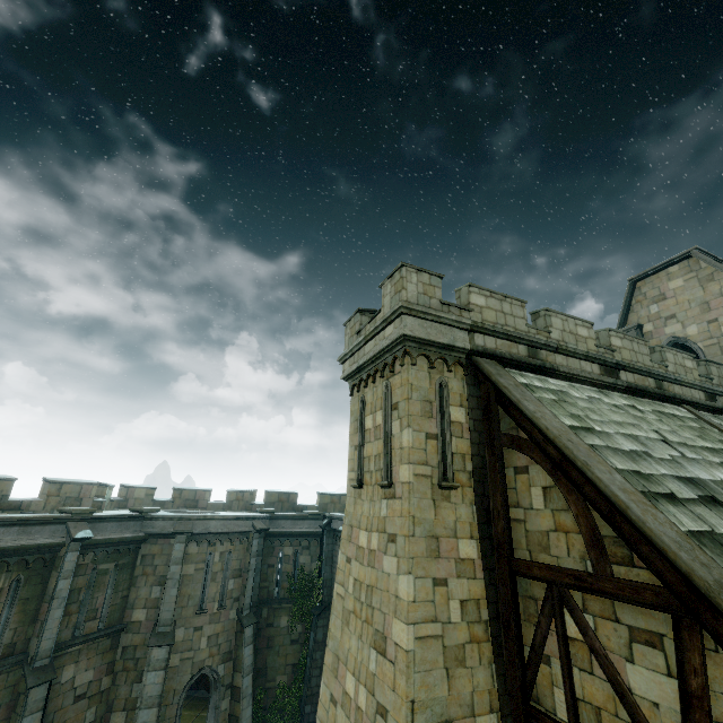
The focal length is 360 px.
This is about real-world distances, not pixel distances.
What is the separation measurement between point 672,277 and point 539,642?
66.9 ft

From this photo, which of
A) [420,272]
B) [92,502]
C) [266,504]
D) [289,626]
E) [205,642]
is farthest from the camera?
[266,504]

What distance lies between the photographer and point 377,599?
777 centimetres

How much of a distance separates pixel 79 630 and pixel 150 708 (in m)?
4.29

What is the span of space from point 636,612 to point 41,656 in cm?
1836

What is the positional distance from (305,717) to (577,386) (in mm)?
21310

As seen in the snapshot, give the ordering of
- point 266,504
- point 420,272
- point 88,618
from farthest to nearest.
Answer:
point 266,504 → point 88,618 → point 420,272

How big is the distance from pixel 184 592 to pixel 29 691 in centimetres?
555

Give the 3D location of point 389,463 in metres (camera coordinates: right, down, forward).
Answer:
(0.66, 2.43, 8.59)

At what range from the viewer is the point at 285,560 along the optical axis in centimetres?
2134

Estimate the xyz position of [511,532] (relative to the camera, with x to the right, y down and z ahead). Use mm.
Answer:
(3206, 3665, 7742)

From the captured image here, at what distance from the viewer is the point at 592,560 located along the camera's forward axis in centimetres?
610

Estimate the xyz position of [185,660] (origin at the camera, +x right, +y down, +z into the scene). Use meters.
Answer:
(-7.85, 13.35, 16.16)

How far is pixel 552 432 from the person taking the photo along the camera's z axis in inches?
279

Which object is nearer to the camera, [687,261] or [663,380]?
[663,380]

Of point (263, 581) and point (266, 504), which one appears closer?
point (263, 581)

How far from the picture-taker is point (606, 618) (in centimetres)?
581

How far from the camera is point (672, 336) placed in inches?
729

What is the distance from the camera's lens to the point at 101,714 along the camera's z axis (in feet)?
47.6

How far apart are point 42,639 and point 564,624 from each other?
17.1 metres

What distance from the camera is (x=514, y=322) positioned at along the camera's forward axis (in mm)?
10461

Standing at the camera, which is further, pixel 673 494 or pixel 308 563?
pixel 308 563

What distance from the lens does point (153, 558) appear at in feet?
55.5
